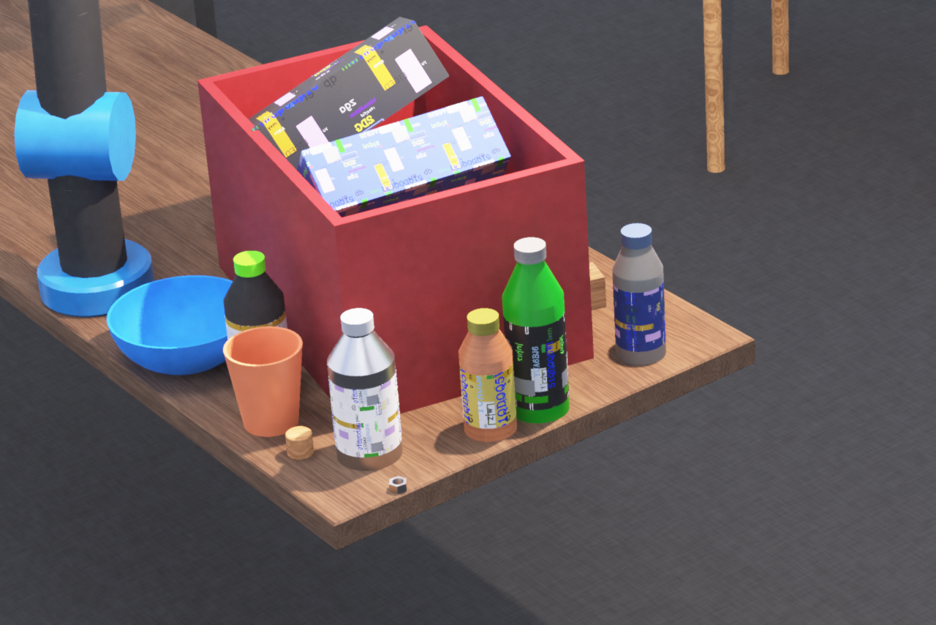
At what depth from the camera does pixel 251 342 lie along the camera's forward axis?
9.399 feet

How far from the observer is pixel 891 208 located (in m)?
4.545

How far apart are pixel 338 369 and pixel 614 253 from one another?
177.1 centimetres

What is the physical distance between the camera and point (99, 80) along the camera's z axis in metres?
3.006

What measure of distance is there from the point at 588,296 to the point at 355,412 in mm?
292

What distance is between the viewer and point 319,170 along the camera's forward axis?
2855mm

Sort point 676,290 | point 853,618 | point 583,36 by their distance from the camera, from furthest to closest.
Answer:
point 583,36 → point 676,290 → point 853,618

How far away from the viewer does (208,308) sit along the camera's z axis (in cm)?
303.3

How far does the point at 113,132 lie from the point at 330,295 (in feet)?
1.124

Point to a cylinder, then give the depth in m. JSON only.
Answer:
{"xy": [299, 443], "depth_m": 2.800}

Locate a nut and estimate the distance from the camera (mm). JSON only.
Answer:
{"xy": [398, 484], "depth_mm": 2744}

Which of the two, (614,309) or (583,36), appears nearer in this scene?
(614,309)

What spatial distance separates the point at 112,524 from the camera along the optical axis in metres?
3.901

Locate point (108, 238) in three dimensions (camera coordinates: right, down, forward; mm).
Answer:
(-375, -77, 3072)

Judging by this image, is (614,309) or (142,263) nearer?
(614,309)

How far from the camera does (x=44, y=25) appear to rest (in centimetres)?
296.8

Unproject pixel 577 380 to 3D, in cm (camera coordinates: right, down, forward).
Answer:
(10.8, 6.7, 290.7)

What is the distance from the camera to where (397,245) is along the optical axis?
2788mm

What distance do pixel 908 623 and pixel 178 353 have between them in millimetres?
1123
